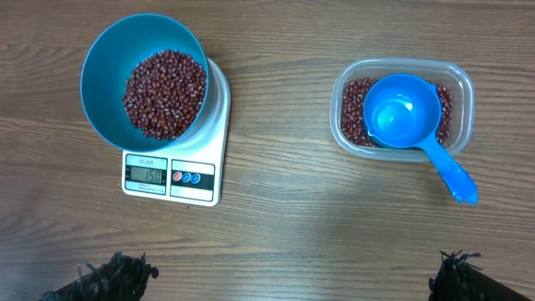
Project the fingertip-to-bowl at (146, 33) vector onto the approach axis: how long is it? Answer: 34.8cm
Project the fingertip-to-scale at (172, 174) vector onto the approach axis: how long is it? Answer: 31.7cm
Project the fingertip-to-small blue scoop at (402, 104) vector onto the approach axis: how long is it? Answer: 31.6cm
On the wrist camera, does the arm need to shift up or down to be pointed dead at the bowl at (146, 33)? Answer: up
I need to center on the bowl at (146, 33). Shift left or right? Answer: left
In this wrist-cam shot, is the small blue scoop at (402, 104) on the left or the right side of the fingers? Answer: right
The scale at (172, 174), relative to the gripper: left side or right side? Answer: left
